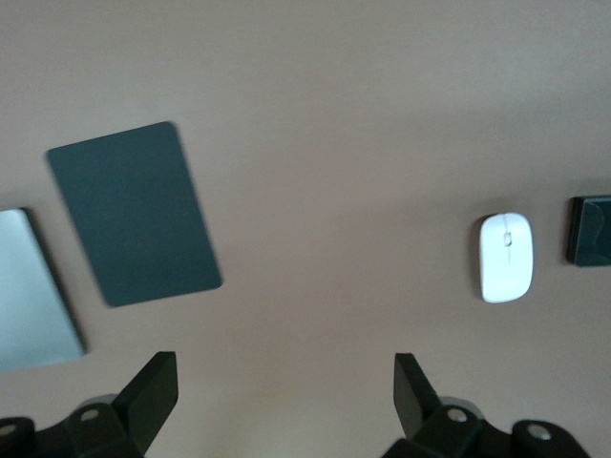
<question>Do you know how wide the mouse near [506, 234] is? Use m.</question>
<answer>It measures about 0.061 meters.</answer>
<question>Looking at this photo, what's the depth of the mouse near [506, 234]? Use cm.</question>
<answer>Close to 42.0 centimeters.</answer>
